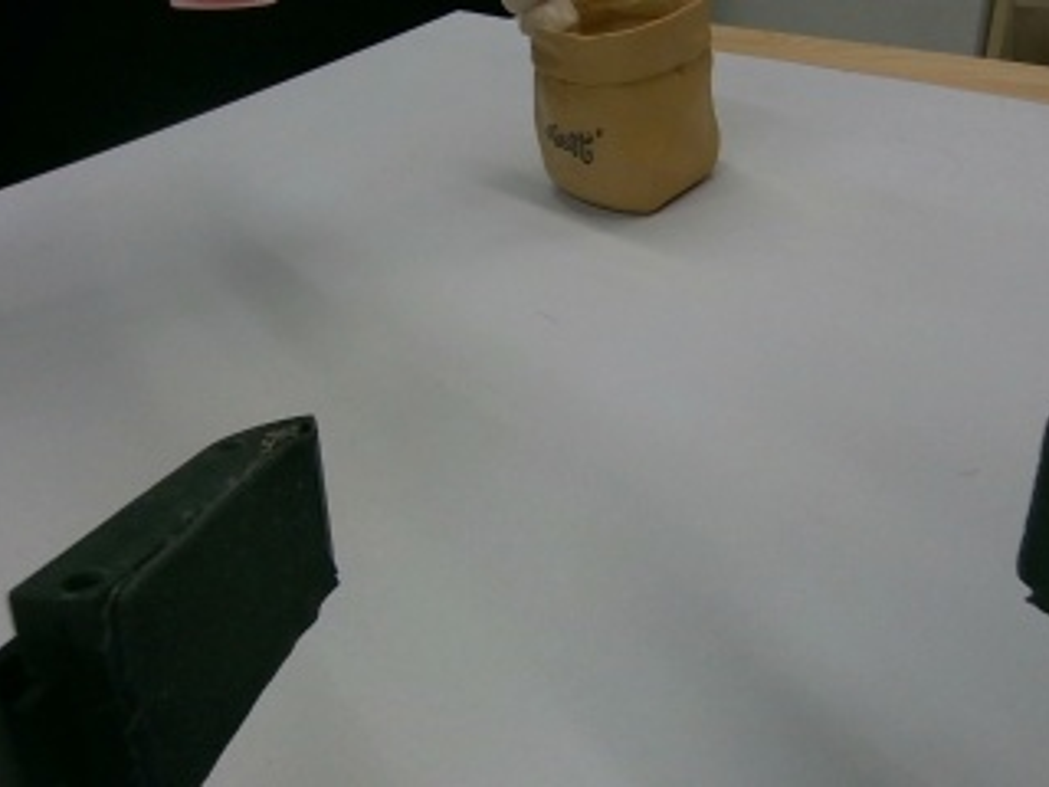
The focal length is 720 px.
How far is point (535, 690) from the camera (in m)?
0.161
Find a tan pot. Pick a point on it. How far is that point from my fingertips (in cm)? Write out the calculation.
Where the fingertips would meet: pixel (664, 434), depth ≈ 11.2 cm
Tan pot: pixel (621, 106), depth ≈ 28.3 cm
Ahead = object depth - fingertip depth = 28.3 - 11.2 = 17.1 cm
Right of the fingertips ≈ -0.4 cm
Down from the fingertips ≈ -12.0 cm
Distance = √(ahead² + right² + down²) = √(17.1² + (-0.4)² + (-12.0)²) = 20.9 cm
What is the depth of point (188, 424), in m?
0.259
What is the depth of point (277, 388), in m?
0.265
